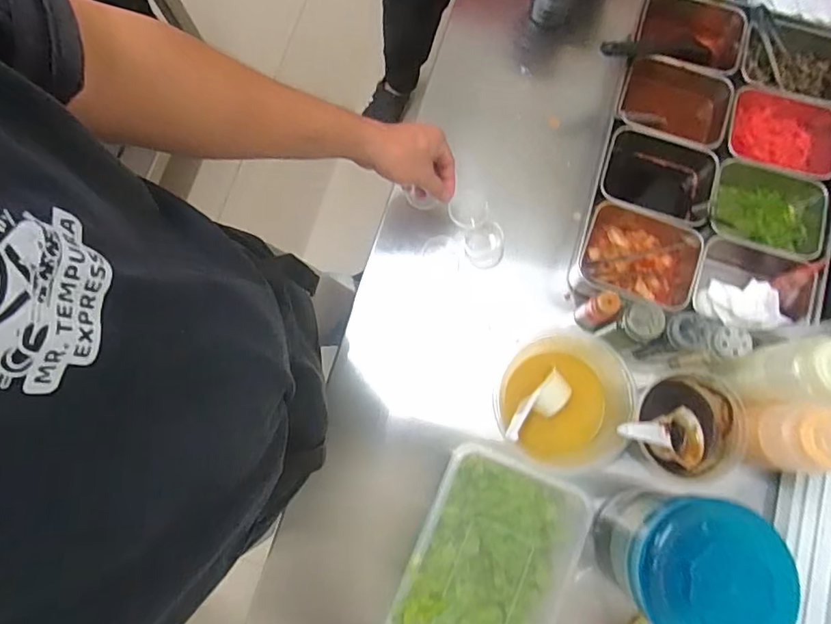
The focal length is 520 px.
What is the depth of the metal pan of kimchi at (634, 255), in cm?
63.9
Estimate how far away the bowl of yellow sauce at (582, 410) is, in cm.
58.2
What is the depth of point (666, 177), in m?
0.615
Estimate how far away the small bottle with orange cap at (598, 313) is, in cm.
60.9
